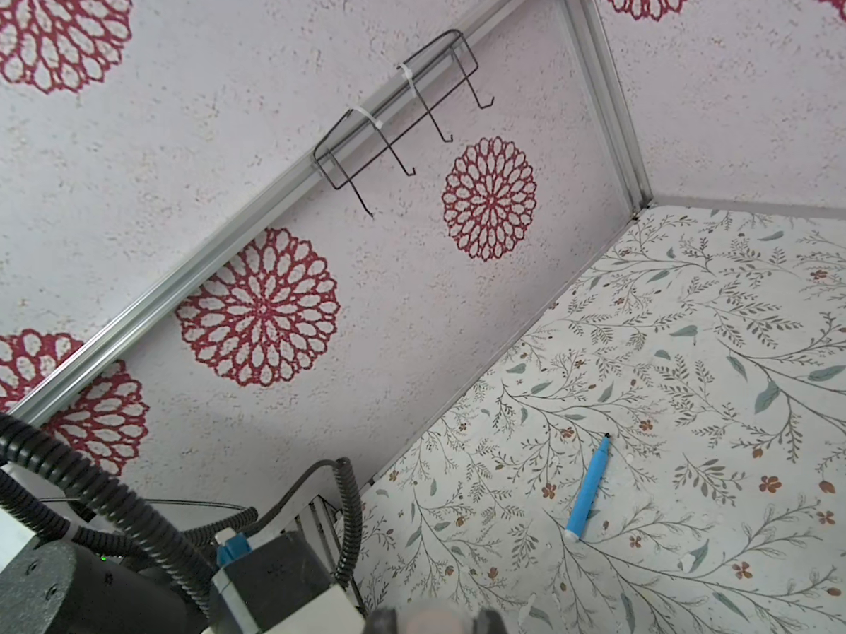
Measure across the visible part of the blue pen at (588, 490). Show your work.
Physical size ≈ 11.6 cm
Edges: (572, 537), (609, 435)
Apparent size = √((609 − 572)² + (537 − 435)²) = 109 px
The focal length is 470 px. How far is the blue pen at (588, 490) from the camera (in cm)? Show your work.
Depth = focal length × physical size / apparent size = 470 × 11.6 / 109 = 50.0 cm
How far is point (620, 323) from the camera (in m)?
0.647
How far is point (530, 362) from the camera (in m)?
0.695
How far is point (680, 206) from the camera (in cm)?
74.2
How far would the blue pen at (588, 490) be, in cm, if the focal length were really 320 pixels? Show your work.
Depth = focal length × physical size / apparent size = 320 × 11.6 / 109 = 34.1 cm
